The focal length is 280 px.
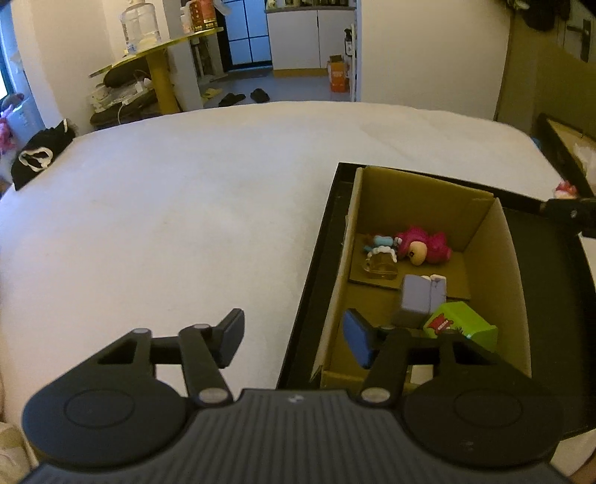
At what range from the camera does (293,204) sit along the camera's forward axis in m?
0.38

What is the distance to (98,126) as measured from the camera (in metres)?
1.14

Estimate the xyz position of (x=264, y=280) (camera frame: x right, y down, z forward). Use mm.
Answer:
(-33, 34, 297)

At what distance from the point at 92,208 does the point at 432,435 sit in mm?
585

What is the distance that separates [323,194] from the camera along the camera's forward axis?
0.39 metres

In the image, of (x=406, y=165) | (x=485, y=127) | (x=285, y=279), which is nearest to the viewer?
(x=285, y=279)

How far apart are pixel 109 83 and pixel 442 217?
1801mm

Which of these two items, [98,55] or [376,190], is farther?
[98,55]

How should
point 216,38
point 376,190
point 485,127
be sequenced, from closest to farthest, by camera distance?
point 376,190 < point 485,127 < point 216,38

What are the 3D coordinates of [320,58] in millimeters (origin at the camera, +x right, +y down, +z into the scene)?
(241, -1776, 2140)

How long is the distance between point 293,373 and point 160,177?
42.5 centimetres

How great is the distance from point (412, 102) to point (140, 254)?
1.61 meters

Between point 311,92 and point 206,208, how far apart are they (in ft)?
6.42

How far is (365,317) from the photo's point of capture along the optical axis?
0.25 meters

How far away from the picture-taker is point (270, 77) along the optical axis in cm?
234.9

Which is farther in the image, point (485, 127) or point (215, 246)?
point (485, 127)

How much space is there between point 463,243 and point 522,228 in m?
0.15

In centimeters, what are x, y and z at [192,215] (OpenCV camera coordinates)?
(-14.9, -4.8, 38.0)

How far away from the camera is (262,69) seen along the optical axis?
8.573 ft

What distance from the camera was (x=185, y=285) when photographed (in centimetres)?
30.0

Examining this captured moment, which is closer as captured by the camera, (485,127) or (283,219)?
(283,219)

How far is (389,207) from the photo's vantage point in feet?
0.90

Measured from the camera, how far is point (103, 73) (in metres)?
1.15
